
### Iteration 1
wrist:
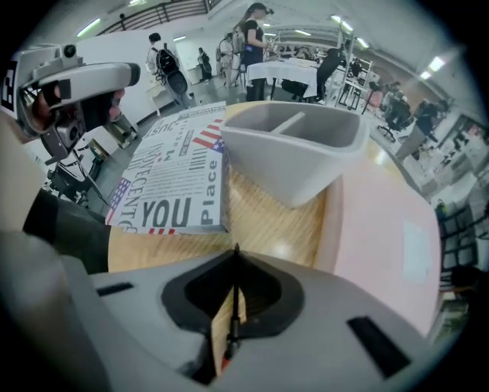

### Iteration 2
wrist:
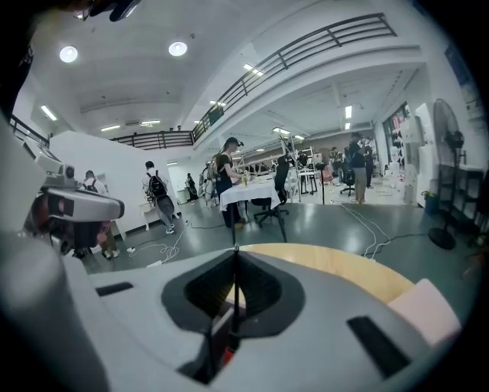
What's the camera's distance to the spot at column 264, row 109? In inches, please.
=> 93.8 inches
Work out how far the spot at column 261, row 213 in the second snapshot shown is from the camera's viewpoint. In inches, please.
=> 83.2 inches
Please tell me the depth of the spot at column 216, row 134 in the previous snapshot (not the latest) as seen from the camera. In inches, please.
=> 5.8 inches
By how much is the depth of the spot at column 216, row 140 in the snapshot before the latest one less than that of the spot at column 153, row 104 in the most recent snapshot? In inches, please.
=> 152.1 inches
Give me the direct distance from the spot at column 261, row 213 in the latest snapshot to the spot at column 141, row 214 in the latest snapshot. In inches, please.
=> 128.2 inches
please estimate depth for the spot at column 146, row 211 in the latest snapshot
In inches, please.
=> 105.7 inches
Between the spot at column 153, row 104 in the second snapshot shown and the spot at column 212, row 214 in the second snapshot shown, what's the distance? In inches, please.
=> 240.6 inches
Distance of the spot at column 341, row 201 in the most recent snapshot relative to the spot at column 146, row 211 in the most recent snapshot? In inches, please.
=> 206.6 inches
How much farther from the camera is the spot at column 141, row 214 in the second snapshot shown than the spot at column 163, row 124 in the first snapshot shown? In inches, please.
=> 99.2 inches
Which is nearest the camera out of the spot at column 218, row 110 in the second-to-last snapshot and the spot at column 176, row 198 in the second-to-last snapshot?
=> The spot at column 176, row 198 in the second-to-last snapshot
